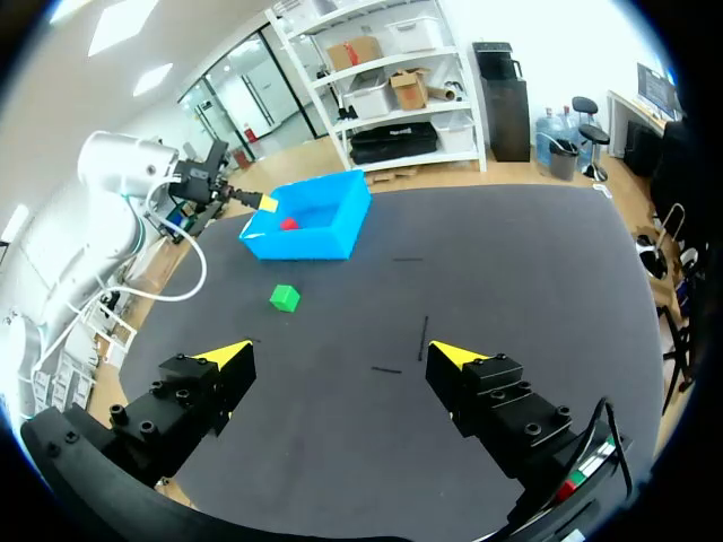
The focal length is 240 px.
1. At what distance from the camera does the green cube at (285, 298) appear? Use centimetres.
34.8 centimetres
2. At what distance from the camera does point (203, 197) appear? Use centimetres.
32.4 centimetres
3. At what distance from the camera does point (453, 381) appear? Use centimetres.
7.9 centimetres
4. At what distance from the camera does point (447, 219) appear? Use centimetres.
36.6 centimetres
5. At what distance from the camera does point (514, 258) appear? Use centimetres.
27.1 centimetres
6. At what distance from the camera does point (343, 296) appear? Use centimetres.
34.8 centimetres
